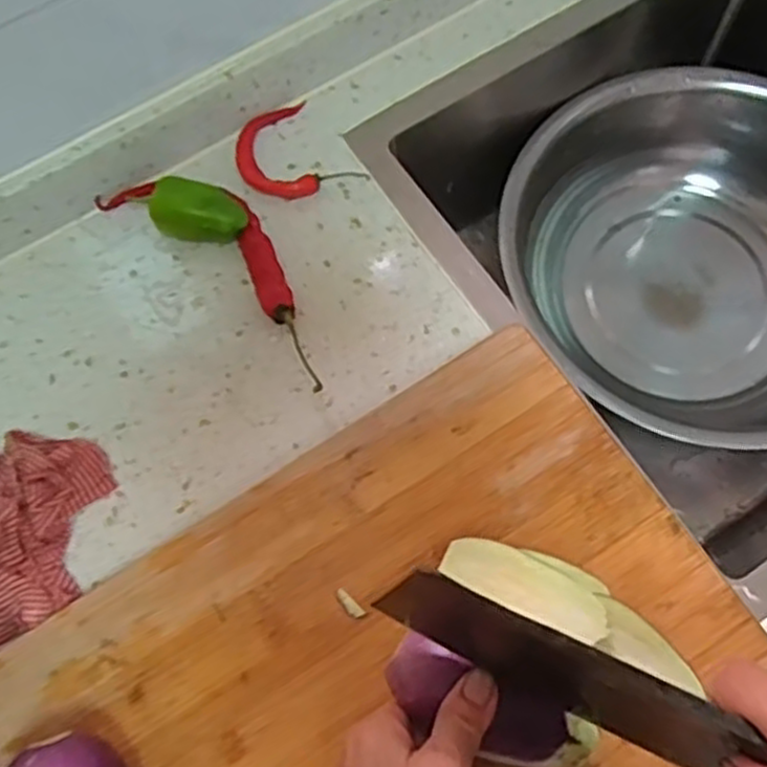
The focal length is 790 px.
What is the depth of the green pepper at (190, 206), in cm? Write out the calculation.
Endpoints: (146, 199), (248, 223)
Real size ≈ 7.1 cm
Apparent size = √((248 - 146)² + (223 - 199)²) = 105 px
Depth = focal length × real size / apparent size = 790 × 7.1 / 105 = 53.4 cm
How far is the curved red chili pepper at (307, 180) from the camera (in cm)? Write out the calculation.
Endpoints: (236, 142), (368, 178)
Real size ≈ 9.8 cm
Apparent size = √((368 - 236)² + (178 - 142)²) = 137 px
Depth = focal length × real size / apparent size = 790 × 9.8 / 137 = 56.5 cm
